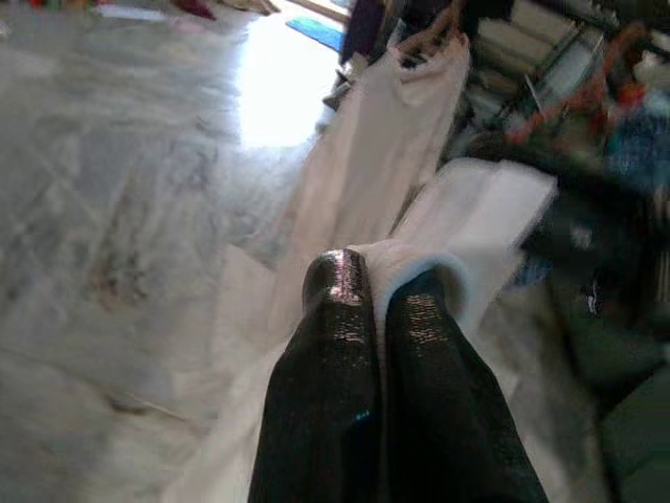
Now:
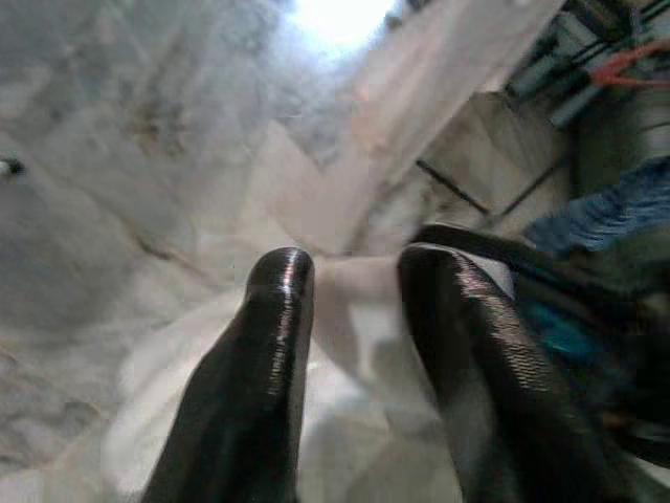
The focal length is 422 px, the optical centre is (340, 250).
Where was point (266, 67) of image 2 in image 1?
[215, 197]
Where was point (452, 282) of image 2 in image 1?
on the gripper
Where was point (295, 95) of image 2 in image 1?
[247, 216]
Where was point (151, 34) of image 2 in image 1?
[99, 194]
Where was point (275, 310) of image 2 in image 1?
on the gripper
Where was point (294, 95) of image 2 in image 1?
[246, 216]
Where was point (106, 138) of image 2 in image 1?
[65, 303]
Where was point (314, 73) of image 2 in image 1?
[261, 191]
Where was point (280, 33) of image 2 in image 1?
[222, 163]
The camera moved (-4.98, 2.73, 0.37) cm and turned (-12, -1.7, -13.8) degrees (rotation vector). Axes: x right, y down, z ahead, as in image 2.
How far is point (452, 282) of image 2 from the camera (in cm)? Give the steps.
Same point in image 1: it moves with the camera, so can't triangulate
Depth ≈ 7.8 cm
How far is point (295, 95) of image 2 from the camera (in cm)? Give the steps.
Same point in image 1: (247, 216)
Lens distortion: small
With the camera's turn undone = (247, 216) rotated by (12, 1.7, 13.8) degrees = (278, 104)
Shift in x = 278 − 295 = -17 px
Pixels from centre = 278 − 340 = -62 px
Depth = (focal length × move right − pixels from centre × move ahead) ÷ shift = (422 × (-4.98) − (-62) × 0.37) ÷ (-17) = (-2101.56 − (-22.94)) ÷ (-17) = -2078.62 ÷ (-17) = 122.3 cm
